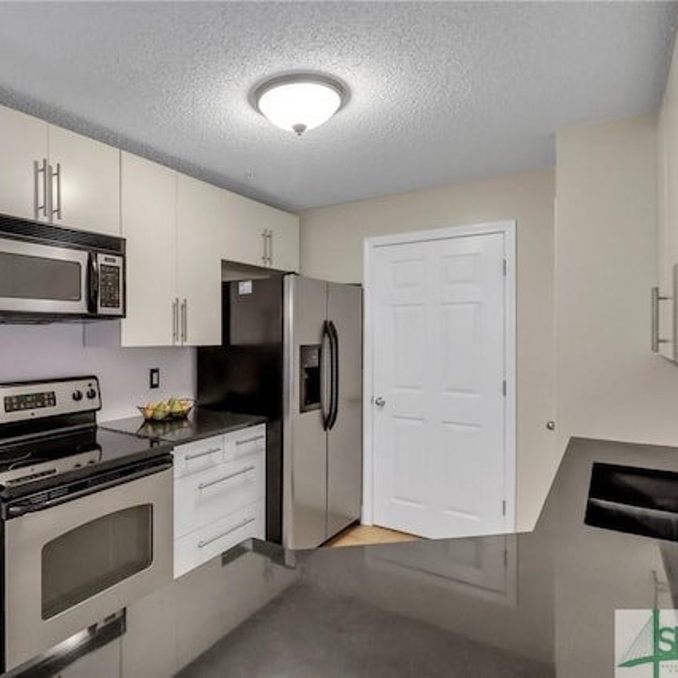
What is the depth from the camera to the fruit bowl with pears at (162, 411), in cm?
275.0
